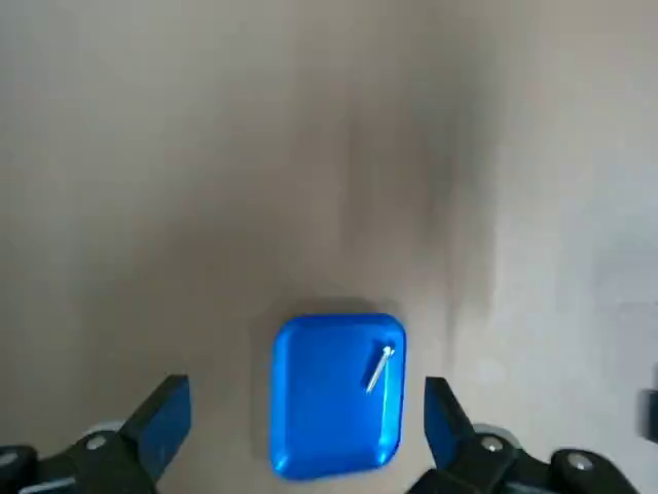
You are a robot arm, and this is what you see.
Which side of the fingers is the long screw near x=379, y=368 on, and how far over?
Should be 3.8 cm to the right.

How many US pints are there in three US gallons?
24 US pints

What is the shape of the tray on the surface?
The tray is a rectangle with rounded corners.

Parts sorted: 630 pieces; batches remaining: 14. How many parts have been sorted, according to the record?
630 pieces

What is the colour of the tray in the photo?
Blue

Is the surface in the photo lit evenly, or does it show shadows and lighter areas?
The surface is lit unevenly, with soft shadows and lighter areas.

Compute the distance along the gripper's forward axis from the finger tips to the long screw near x=379, y=368.
About 9.9 cm, forward only.

